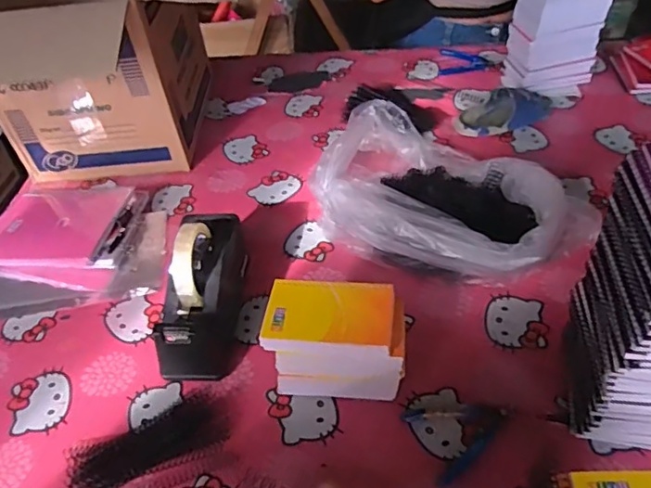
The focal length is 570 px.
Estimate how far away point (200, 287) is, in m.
0.66
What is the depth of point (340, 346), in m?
0.57
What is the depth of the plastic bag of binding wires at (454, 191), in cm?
79.0
